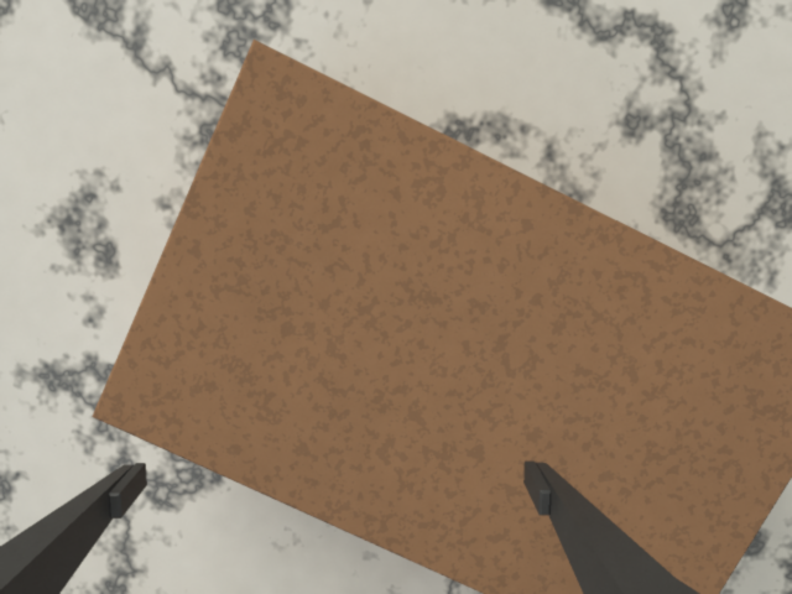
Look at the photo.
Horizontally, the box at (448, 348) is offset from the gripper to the right.
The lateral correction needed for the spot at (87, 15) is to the left.
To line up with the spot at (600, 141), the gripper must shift right.
